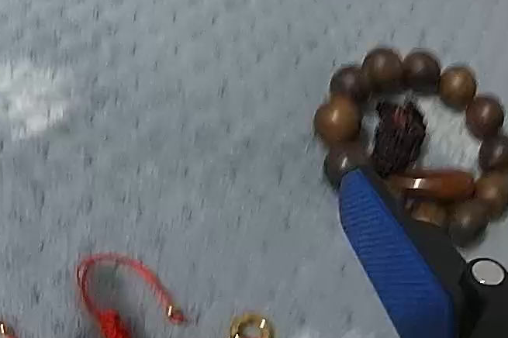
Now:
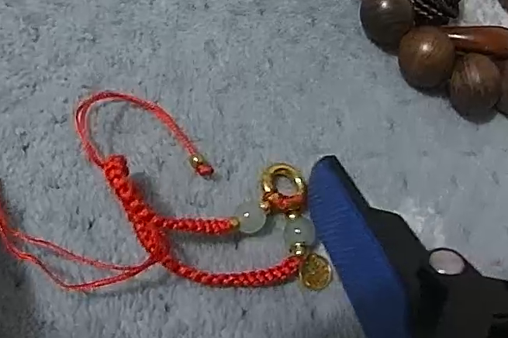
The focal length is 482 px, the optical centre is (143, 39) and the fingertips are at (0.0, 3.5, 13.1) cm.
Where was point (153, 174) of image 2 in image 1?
[138, 318]
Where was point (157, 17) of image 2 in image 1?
[143, 184]
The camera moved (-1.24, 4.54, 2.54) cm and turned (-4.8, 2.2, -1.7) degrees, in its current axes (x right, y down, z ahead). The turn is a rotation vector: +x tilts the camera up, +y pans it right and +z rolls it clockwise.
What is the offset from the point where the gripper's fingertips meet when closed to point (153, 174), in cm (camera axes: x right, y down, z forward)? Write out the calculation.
In image 1: (138, 318)
Lens distortion: too large to triangulate
Depth by eye ≈ 11.9 cm
Right of the camera = (x - centre x) * depth / focal length = (153 - 143) * 11.9 / 482 = 0.2 cm
Down from the camera = (y - centre y) * depth / focal length = (174 - 39) * 11.9 / 482 = 3.3 cm
From the fingertips = (right, down, depth) - fingertips = (0.2, 3.3, 11.9) - (0.0, 3.5, 13.1) = (0.2, -0.2, -1.2) cm
Between the fingers? yes
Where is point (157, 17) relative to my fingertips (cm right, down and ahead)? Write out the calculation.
In image 1: (143, 184)
Lens distortion: small
Without the rotation = (143, 184) rotated by (4.8, -2.2, 1.7) degrees = (121, 141)
Disparity in y = 141 - 17 = 124 px
Pixels from centre = 141 - 39 = 102 px
Depth = (focal length * move down - pixels from centre * move ahead) / disparity = (482 * 4.54 - 102 * 2.54) / 124 = (2188.28 - 259.08) / 124 = 1929.2 / 124 = 15.6 cm
Right of the camera = (x - centre x) * depth / focal length = (157 - 143) * 15.6 / 482 = 0.5 cm
Down from the camera = (y - centre y) * depth / focal length = (17 - 39) * 15.6 / 482 = -0.7 cm
From the fingertips = (right, down, depth) - fingertips = (0.5, -0.7, 15.6) - (0.0, 3.5, 13.1) = (0.5, -4.2, 2.5) cm
Between the fingers? no
